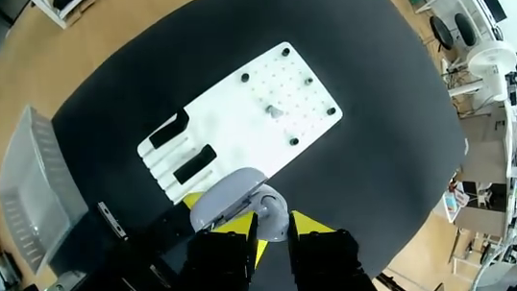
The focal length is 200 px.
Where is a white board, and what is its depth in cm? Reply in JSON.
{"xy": [248, 118], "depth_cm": 29.3}
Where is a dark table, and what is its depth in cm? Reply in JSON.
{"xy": [372, 42], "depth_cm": 36.6}
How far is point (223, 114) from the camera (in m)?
0.28
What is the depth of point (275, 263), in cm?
29.4
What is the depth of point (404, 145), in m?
0.37
